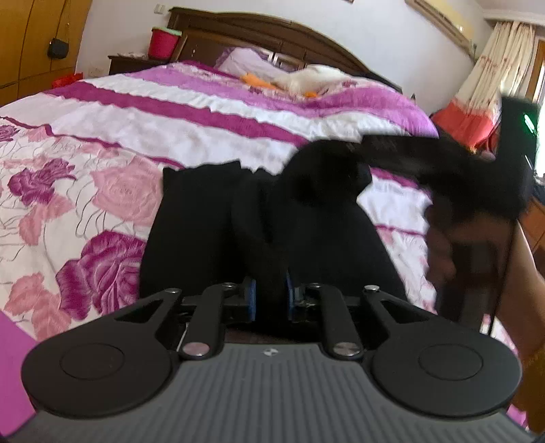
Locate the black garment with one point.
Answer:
[211,232]

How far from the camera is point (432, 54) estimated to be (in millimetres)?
1770

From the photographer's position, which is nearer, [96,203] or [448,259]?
[448,259]

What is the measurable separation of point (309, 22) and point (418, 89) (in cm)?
123.7

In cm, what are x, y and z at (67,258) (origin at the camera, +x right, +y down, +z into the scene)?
(-15.6, 3.4, 14.6)

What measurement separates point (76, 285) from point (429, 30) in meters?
2.90

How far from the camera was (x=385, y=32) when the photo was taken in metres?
1.70

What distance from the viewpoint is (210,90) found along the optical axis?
0.98m

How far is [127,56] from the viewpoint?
1389 millimetres

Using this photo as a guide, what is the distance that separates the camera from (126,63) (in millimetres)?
1402

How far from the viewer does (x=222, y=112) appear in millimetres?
659

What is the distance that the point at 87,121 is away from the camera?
350 millimetres

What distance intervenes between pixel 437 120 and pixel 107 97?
8.576ft

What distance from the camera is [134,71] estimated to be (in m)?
1.46

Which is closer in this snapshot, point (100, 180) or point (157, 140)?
point (100, 180)

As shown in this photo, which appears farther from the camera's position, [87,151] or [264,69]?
[264,69]

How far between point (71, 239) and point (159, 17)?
2323 mm

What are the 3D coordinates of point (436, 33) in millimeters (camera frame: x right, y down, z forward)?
(1624, -1782, 1637)
